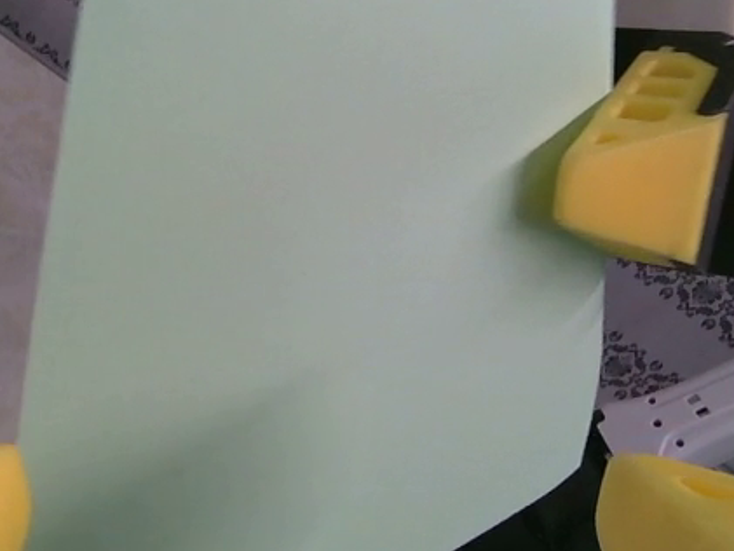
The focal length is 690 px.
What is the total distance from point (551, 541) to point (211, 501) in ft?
1.52

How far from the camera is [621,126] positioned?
0.14 meters

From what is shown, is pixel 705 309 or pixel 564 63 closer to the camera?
pixel 564 63

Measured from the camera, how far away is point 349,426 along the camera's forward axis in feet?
0.40

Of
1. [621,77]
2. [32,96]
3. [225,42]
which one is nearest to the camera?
[225,42]

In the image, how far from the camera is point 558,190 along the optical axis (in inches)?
5.48

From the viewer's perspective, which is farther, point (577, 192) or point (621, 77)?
point (621, 77)

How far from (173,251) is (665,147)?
101mm

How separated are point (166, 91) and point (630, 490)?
0.252ft

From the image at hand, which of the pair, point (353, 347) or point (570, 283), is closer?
point (353, 347)

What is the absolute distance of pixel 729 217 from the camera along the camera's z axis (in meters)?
0.19

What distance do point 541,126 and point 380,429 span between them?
67 millimetres

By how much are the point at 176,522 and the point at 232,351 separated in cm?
2.7

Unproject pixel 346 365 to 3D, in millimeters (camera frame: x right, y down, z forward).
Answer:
(-4, 15, 117)

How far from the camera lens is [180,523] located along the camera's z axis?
103mm

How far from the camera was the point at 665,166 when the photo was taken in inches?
5.56

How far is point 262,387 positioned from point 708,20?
0.16 metres

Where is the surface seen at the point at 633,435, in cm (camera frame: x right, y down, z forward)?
(18.0, 10.8, 48.8)

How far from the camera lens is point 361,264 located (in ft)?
0.38

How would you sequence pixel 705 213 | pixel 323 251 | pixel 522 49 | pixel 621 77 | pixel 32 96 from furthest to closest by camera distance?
pixel 32 96 → pixel 621 77 → pixel 705 213 → pixel 522 49 → pixel 323 251

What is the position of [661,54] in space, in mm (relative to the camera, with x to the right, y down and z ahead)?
(72, -54, 169)

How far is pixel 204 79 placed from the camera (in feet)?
0.28

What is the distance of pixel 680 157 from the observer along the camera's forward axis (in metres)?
0.14
